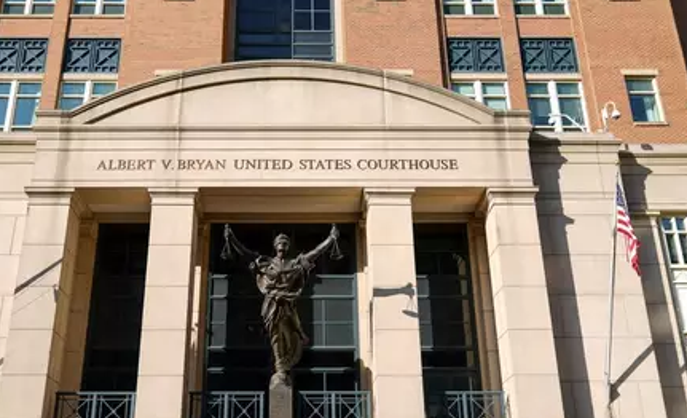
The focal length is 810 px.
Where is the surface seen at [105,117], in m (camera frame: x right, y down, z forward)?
(-6.02, -2.32, 20.15)

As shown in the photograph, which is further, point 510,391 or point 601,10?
point 601,10

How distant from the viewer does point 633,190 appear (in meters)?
22.3

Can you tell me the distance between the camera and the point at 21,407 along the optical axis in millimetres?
17289

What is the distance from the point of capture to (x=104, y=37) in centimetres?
2596

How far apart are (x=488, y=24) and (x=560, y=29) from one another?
241 cm

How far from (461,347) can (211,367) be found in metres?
6.43

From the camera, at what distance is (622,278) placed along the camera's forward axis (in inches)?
800

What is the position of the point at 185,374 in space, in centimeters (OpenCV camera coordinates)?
(-351, 366, 1795)

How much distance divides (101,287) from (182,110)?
522 centimetres

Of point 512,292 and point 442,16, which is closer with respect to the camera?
point 512,292

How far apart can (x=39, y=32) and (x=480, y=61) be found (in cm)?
1457

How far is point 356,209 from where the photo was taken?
21.5 m

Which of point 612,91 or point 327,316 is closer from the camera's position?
point 327,316

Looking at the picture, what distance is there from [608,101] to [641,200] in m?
4.81

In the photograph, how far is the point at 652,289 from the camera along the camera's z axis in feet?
70.1

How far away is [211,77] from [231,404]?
8.23 m

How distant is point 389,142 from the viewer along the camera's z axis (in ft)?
67.0

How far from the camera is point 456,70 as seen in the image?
86.4 ft

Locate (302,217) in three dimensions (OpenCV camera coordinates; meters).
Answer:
(-1.12, 0.23, 21.75)

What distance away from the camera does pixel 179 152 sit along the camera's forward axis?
65.3 ft
